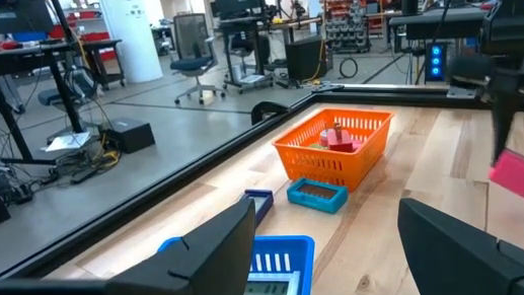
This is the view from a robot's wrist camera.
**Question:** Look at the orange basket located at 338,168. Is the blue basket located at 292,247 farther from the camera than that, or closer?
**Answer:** closer

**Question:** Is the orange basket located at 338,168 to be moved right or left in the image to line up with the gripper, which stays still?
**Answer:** left

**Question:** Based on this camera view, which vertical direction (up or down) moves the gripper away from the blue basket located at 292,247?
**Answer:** up

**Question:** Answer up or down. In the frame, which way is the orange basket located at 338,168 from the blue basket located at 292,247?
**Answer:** up

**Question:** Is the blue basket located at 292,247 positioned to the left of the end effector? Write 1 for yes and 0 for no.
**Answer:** 1

